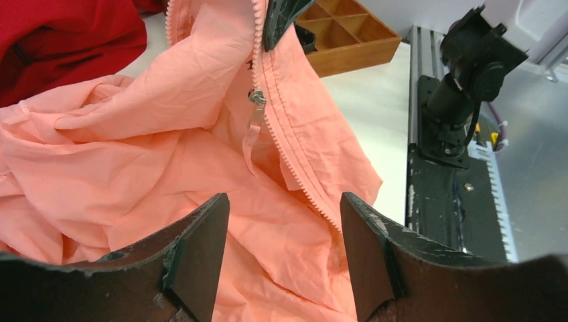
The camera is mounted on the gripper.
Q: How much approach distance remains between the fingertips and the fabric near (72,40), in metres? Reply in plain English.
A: For the fingertips to be even with the fabric near (72,40), the arm must advance 0.242 m.
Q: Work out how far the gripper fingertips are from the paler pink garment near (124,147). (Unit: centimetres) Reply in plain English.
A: The distance separating the paler pink garment near (124,147) from the fingertips is 17.3 cm.
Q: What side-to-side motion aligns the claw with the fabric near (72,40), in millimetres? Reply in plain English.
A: The off-center distance of the fabric near (72,40) from the gripper centerline is 249 mm to the left.
